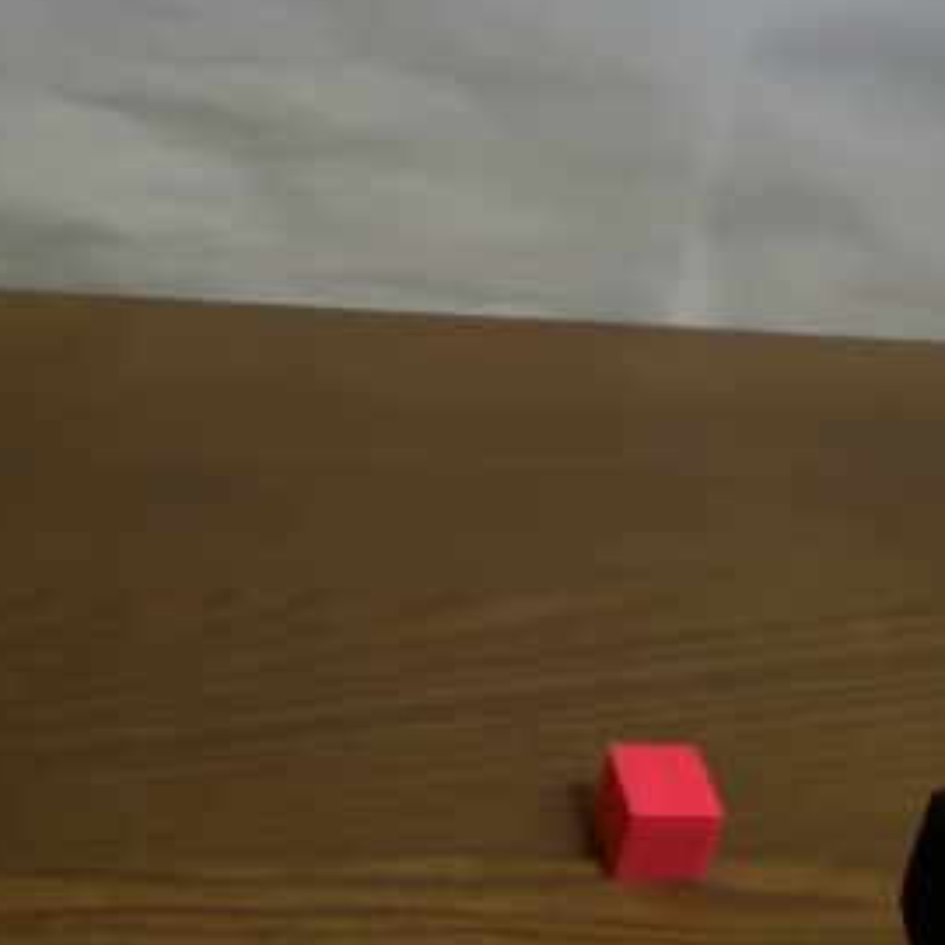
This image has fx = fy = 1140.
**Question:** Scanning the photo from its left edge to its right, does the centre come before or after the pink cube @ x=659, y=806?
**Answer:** Before.

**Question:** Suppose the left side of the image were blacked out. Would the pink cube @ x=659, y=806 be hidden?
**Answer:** No.

